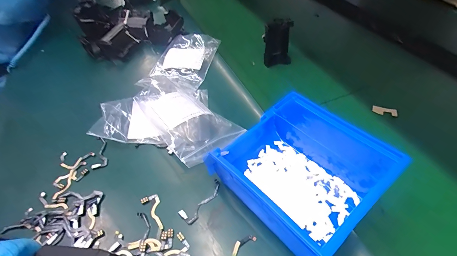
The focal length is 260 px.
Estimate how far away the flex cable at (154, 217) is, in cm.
26.0
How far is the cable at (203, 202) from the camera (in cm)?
26.8
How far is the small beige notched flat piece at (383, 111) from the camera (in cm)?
35.0
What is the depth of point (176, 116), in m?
0.295
